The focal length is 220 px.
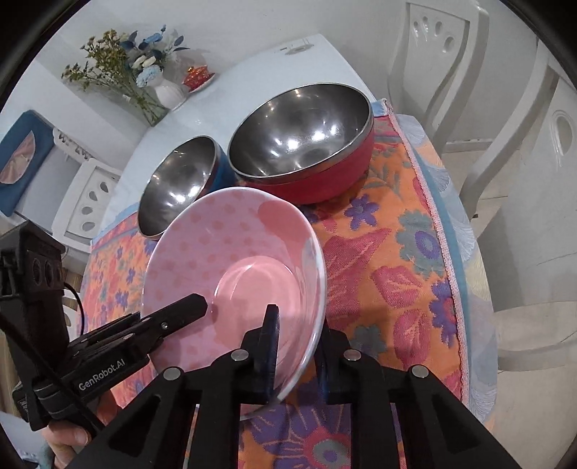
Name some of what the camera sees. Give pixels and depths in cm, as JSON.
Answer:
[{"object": "small red dish", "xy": [198, 76], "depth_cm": 51.8}, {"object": "flower vase", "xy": [165, 90], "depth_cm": 52.9}]

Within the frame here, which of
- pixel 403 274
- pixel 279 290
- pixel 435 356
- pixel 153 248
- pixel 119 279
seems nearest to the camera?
pixel 435 356

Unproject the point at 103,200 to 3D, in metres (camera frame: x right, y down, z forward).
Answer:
(-0.696, -0.208, 0.589)

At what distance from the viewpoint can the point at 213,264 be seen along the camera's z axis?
0.568 ft

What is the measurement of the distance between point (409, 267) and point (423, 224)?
0.117 ft

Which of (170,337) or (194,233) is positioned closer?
(170,337)

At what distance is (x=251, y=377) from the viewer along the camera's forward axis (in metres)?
0.070

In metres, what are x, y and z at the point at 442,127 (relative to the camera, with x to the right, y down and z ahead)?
(0.312, -0.265, 0.321)

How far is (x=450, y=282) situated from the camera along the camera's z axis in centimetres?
12.0

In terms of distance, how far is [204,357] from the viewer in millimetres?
141

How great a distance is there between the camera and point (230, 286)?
0.569 feet

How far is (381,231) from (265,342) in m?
0.115

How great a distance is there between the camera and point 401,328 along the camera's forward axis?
0.123 meters

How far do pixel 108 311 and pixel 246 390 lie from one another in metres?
0.386

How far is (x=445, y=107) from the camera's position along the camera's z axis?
28.3 cm

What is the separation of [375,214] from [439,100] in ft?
1.411

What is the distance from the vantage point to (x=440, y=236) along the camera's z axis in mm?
133

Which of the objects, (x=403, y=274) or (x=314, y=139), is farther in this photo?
(x=314, y=139)
